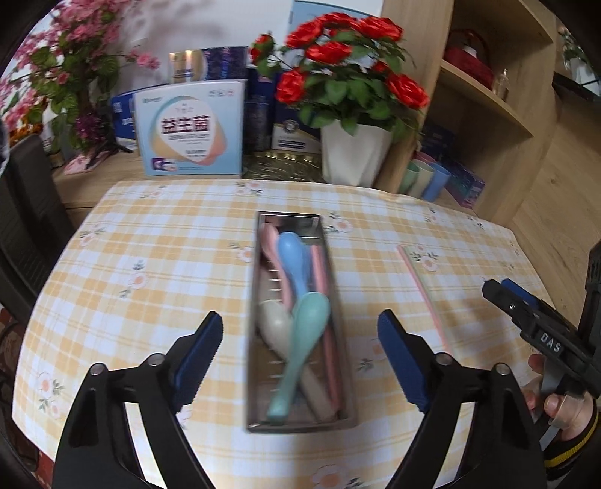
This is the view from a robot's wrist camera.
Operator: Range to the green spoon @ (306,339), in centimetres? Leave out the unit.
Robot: 22.9
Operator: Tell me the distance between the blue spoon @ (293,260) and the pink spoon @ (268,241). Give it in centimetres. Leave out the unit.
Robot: 4.7
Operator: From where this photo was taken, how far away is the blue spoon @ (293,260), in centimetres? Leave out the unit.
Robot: 31.6
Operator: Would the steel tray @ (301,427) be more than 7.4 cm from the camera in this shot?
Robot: yes
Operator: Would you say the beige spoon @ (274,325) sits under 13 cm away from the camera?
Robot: no
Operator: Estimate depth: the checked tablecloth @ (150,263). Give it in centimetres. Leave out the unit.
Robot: 28.9
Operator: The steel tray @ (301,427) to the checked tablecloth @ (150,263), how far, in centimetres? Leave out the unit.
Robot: 28.8
